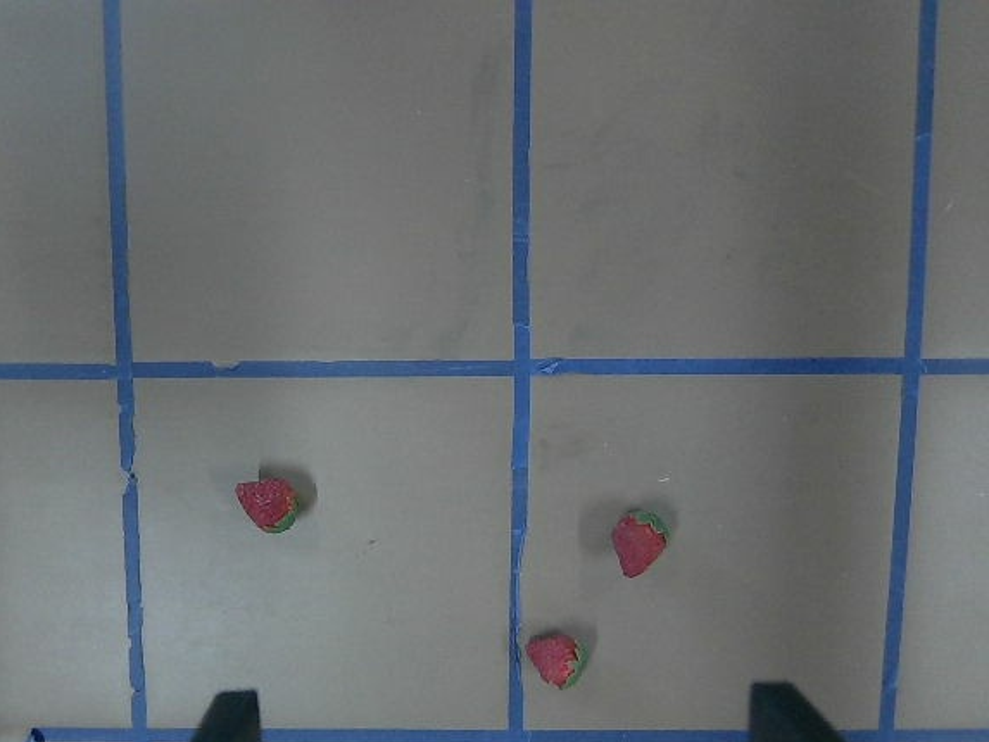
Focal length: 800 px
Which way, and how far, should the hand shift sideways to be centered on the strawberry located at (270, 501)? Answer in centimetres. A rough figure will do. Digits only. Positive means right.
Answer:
-12
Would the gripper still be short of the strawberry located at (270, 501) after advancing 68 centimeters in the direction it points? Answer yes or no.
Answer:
No
